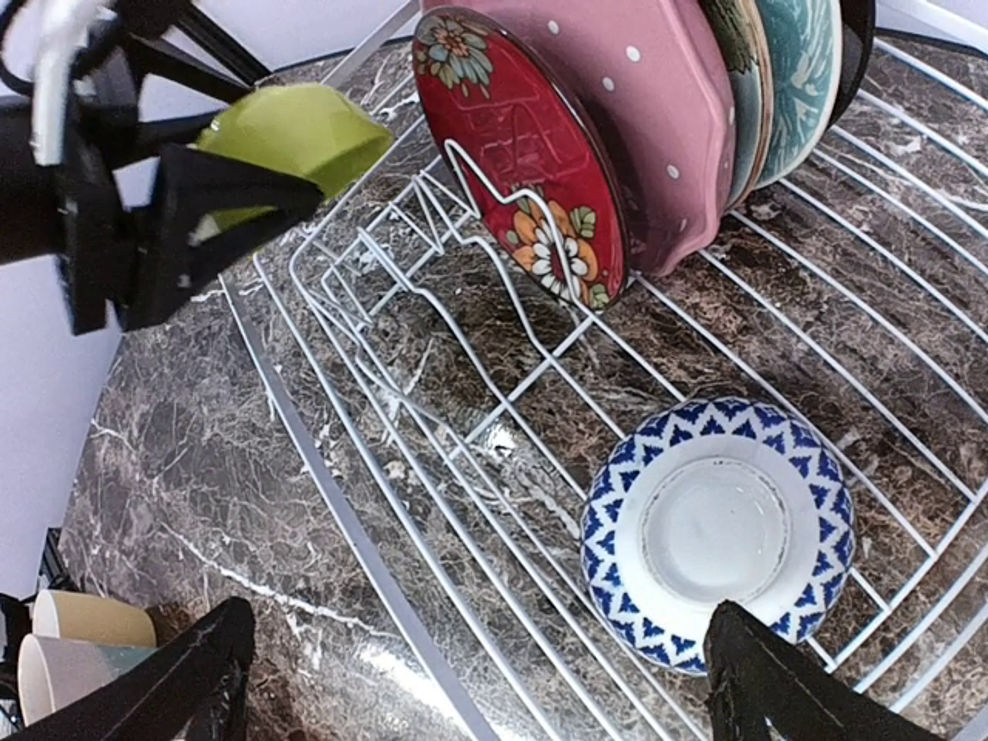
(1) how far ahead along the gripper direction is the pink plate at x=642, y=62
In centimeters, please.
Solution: 13.2 cm
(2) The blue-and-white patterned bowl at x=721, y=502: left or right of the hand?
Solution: right
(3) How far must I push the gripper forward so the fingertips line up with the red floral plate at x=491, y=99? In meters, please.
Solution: 0.193 m
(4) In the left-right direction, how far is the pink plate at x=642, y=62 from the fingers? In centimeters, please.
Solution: 5.8 cm right
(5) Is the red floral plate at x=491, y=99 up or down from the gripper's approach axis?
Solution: up
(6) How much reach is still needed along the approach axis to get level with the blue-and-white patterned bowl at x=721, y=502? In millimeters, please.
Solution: 56 mm
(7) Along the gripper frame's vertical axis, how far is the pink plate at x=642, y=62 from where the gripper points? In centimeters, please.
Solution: 11.8 cm up
